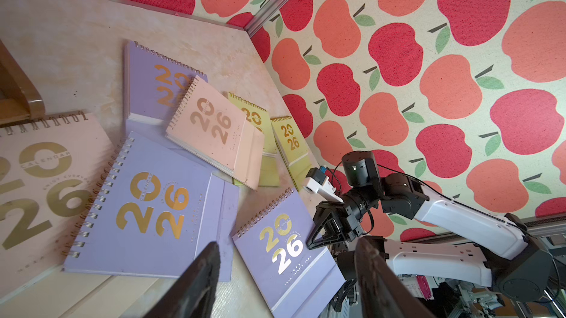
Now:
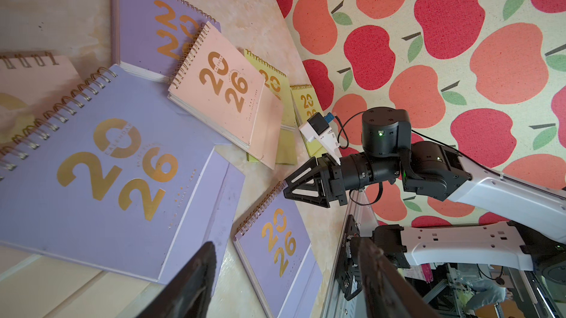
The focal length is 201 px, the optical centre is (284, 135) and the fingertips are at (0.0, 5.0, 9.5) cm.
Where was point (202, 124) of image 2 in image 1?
[193, 156]
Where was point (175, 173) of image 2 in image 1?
[188, 201]
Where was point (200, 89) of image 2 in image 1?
[190, 128]
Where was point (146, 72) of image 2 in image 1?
[148, 119]
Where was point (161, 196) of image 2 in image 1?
[182, 220]
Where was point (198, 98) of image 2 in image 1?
[189, 135]
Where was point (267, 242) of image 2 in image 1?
[265, 243]
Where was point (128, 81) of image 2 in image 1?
[136, 128]
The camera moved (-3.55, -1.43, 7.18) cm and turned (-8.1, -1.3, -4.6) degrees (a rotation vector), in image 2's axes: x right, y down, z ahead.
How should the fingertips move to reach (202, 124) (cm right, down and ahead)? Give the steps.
Same point in image 1: (193, 156)
Lens distortion: small
With the camera's turn undone = (193, 156) rotated by (8.1, 1.3, 4.6) degrees = (198, 120)
Disparity in x = 198 - 202 = -4 px, too small to triangulate
Depth by eye ~ 29.0 cm
Right of the camera ~ -11.8 cm
Down from the camera ~ -1.4 cm
From the fingertips = (right, down, depth) - fingertips = (-11.8, -1.4, 29.0) - (0.0, 5.0, 9.5) = (-11.8, -6.4, 19.5) cm
Between the fingers? no
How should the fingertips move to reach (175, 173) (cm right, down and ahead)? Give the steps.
Same point in image 1: (188, 201)
Lens distortion: small, but non-square pixels can throw off triangulation
Depth by eye ~ 22.9 cm
Right of the camera ~ -12.4 cm
Down from the camera ~ 4.1 cm
From the fingertips = (right, down, depth) - fingertips = (-12.4, 4.1, 22.9) - (0.0, 5.0, 9.5) = (-12.4, -0.9, 13.4) cm
Between the fingers? no
